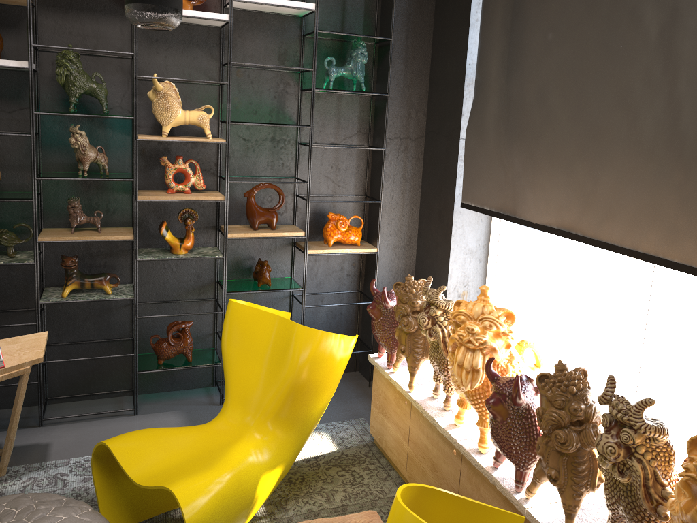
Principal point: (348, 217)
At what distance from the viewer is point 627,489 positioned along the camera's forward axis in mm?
1674

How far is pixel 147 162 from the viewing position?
3.57 metres

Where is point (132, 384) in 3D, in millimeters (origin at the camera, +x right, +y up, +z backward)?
(-1351, -1041, -3765)

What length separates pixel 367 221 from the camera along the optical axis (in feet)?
13.6

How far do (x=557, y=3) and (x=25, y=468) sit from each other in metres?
3.38

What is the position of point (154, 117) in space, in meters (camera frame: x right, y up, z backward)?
(-1.14, 0.59, -3.54)

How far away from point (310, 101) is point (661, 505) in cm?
292

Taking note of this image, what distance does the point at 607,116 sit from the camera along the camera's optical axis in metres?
2.52

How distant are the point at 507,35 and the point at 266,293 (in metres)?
2.17

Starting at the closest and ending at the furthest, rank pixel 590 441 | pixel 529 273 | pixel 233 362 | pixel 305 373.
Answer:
pixel 590 441 → pixel 305 373 → pixel 233 362 → pixel 529 273

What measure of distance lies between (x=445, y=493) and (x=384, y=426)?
1.61 m

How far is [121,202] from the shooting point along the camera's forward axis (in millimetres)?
3556

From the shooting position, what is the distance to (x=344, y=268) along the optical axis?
4153 mm

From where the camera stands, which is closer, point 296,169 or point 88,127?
point 88,127

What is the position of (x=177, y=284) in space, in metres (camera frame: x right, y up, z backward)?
(-1.07, -0.41, -3.76)

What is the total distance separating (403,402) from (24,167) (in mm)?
2411

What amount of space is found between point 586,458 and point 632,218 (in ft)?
3.29

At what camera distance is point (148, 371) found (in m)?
3.51

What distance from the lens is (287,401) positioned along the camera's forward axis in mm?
2622

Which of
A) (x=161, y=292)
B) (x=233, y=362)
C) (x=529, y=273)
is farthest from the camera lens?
(x=529, y=273)

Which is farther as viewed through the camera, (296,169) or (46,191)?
(296,169)

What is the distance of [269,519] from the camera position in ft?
8.80

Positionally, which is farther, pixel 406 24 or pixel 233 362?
pixel 406 24
